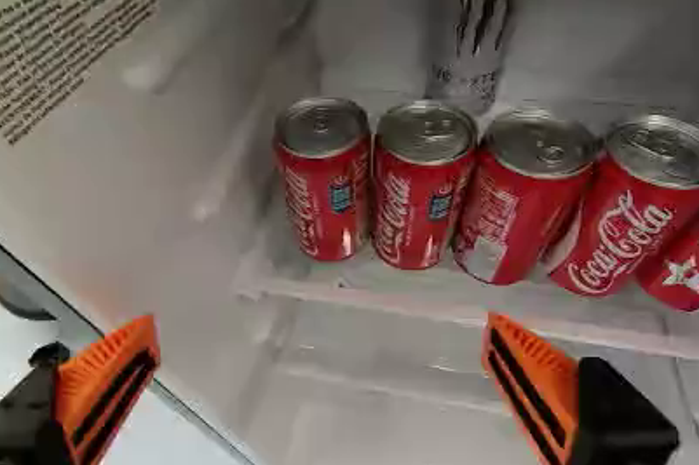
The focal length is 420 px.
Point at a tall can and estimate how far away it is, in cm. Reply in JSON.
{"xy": [321, 138], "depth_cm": 23.3}
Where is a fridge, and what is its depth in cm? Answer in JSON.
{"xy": [61, 51], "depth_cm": 13.6}
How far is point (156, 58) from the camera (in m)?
0.179
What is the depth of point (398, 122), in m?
0.238
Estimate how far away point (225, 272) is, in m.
0.283
